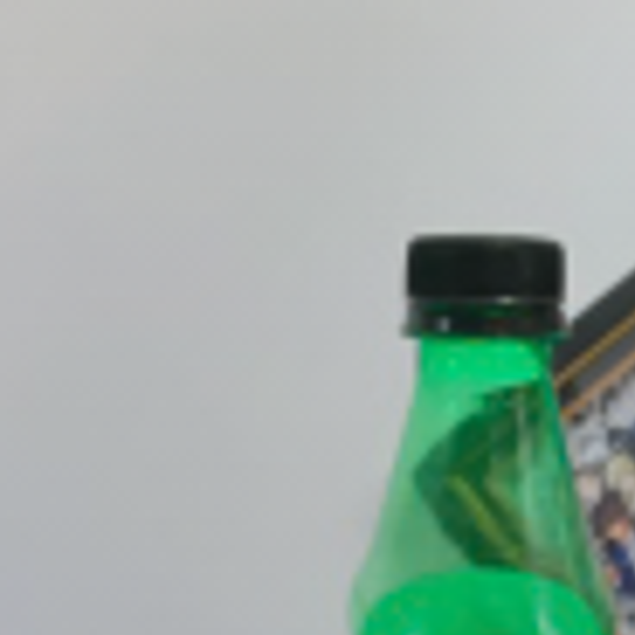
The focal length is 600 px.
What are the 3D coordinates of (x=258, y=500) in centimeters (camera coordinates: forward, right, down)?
(47.7, -5.1, 14.5)

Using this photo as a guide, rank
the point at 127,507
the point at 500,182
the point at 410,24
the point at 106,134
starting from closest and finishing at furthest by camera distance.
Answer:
1. the point at 500,182
2. the point at 410,24
3. the point at 127,507
4. the point at 106,134

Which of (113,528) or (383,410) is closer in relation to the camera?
(383,410)

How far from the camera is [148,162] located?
1.743ft

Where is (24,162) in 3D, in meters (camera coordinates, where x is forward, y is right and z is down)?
(0.585, -0.330, -0.186)

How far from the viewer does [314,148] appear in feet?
1.590

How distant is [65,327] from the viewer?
21.63 inches

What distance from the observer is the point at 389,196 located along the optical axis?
46.2 centimetres

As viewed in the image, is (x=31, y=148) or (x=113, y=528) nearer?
(x=113, y=528)

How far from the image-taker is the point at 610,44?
16.54 inches

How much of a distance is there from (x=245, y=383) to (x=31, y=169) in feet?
1.163

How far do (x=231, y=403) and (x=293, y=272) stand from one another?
115 millimetres

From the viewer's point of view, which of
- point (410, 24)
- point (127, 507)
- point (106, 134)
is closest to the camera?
point (410, 24)

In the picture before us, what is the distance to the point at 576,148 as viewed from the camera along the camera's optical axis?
0.422 m

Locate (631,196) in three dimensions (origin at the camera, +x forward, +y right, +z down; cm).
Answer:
(40.6, 22.6, -10.1)

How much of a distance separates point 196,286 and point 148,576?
26.1 centimetres

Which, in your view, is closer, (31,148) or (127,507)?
(127,507)

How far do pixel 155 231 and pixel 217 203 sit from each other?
63 millimetres

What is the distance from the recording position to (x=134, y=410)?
51.8cm

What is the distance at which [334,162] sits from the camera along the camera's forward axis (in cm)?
47.8

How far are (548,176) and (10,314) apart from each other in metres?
0.524

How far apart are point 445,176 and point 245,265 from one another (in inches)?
6.76

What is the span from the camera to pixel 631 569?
329mm
